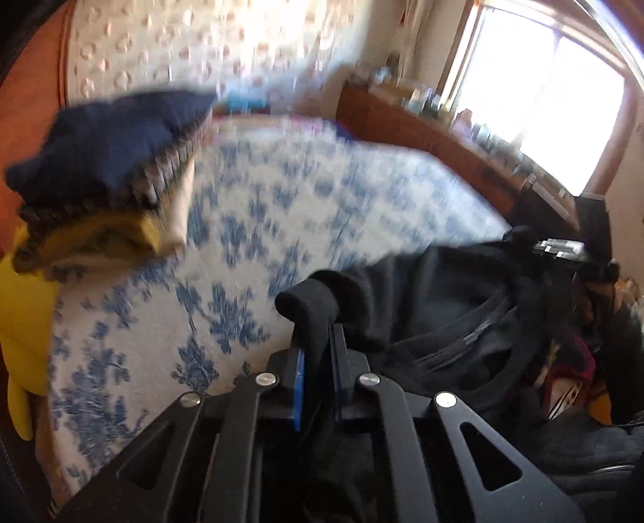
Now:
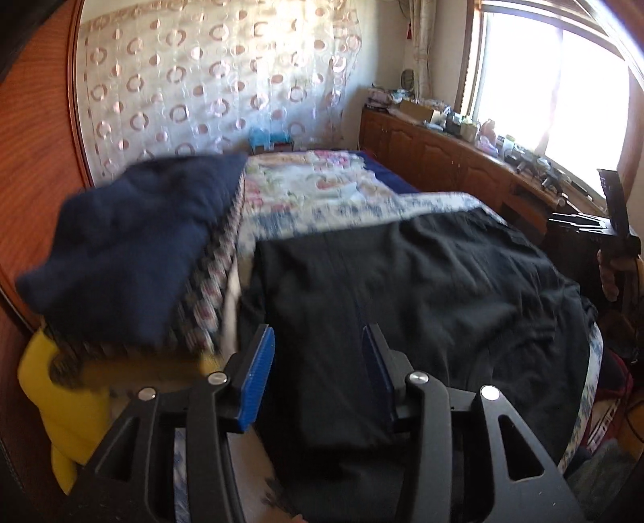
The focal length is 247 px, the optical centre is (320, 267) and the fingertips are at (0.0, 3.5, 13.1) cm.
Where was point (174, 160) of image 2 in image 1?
[157, 91]
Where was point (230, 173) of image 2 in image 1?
[202, 102]
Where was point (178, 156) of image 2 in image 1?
[158, 92]
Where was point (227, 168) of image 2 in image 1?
[198, 99]
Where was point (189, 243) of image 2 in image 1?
[155, 134]
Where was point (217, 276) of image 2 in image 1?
[172, 158]
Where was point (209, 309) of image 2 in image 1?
[158, 171]
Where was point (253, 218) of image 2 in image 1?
[215, 147]
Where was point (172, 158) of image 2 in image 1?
[156, 90]
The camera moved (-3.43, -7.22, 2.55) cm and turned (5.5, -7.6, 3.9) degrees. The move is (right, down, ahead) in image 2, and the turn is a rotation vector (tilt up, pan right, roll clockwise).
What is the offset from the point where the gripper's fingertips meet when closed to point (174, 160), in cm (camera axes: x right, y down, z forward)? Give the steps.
Same point in image 1: (157, 91)
Lens distortion: too large to triangulate
Estimated depth ≈ 22.5 cm
Right of the camera ≈ -16.5 cm
Down from the camera ≈ -12.1 cm
From the fingertips = (right, down, depth) − fingertips = (-16.5, -12.1, 22.5) − (0.0, 3.5, 13.1) = (-16.5, -15.6, 9.4) cm
Between the fingers? no
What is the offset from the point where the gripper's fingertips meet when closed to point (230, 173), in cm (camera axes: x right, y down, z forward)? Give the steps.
Same point in image 1: (202, 102)
Lens distortion: too large to triangulate
Estimated depth ≈ 24.4 cm
Right of the camera ≈ -9.8 cm
Down from the camera ≈ -10.2 cm
From the fingertips = (right, down, depth) − fingertips = (-9.8, -10.2, 24.4) − (0.0, 3.5, 13.1) = (-9.8, -13.7, 11.3) cm
Between the fingers? no
